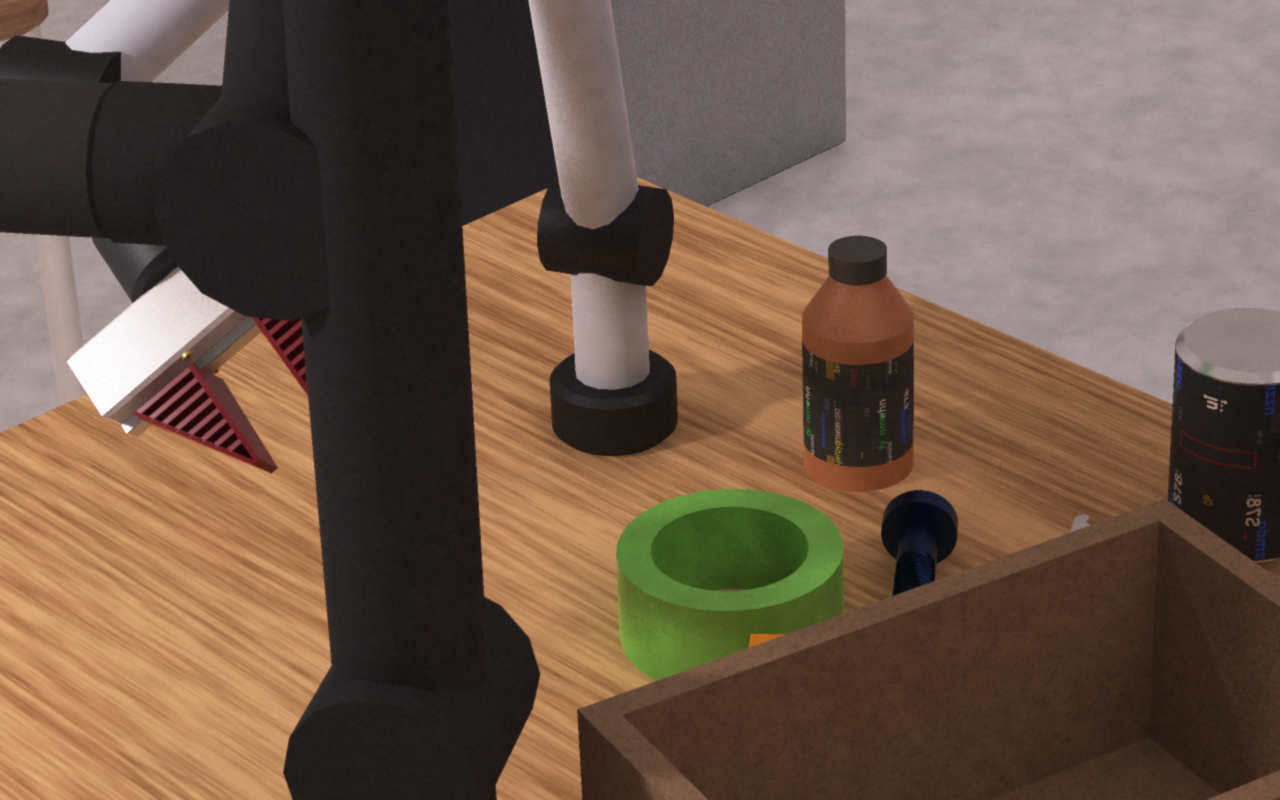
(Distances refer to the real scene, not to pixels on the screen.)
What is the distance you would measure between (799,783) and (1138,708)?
0.605ft

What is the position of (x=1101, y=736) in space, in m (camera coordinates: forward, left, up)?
(1.511, -0.209, -0.153)

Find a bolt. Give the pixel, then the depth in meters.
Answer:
[918,536], 1.637 meters

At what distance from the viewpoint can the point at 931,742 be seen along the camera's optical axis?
1.46m

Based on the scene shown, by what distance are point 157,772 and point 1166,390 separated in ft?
5.50

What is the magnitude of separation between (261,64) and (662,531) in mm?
489

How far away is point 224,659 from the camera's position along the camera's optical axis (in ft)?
5.30

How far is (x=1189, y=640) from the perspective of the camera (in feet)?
4.84

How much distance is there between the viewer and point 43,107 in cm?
124.1

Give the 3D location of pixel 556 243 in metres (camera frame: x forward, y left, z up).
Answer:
(1.722, 0.043, 0.081)

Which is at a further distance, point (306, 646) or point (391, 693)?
point (306, 646)

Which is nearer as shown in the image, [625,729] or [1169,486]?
[625,729]

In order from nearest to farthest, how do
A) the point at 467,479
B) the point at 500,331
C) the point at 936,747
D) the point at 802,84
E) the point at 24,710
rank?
the point at 467,479 → the point at 936,747 → the point at 24,710 → the point at 500,331 → the point at 802,84

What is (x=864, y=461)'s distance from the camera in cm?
172.1

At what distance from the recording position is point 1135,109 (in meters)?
3.58

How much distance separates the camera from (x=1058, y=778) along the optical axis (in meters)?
1.50

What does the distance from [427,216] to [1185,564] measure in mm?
430

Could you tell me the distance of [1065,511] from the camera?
1.71 m
